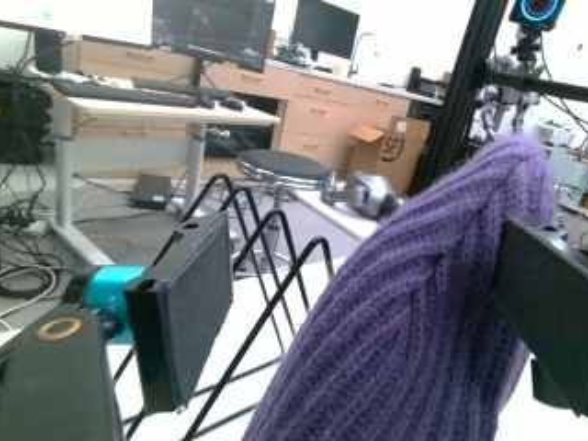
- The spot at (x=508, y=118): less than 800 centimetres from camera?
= yes
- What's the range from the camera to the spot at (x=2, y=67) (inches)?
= 95.4
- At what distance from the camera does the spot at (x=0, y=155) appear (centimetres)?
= 232.3
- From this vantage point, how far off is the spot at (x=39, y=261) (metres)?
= 1.546
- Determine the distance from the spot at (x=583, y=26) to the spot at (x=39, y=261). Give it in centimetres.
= 611.9
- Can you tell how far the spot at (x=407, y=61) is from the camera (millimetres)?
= 3727
